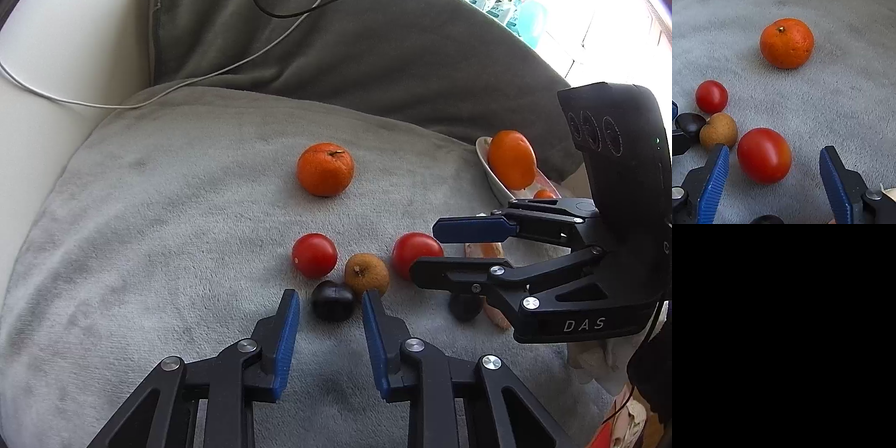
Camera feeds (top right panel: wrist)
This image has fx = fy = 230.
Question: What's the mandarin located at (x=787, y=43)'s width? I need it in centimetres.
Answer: 4.1 cm or so.

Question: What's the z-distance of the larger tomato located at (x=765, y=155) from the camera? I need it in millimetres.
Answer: 117 mm or so.

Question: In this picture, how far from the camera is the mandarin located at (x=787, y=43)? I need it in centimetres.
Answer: That's 15.8 cm.

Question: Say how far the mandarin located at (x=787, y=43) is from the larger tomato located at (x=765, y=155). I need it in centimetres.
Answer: Roughly 8.1 cm.

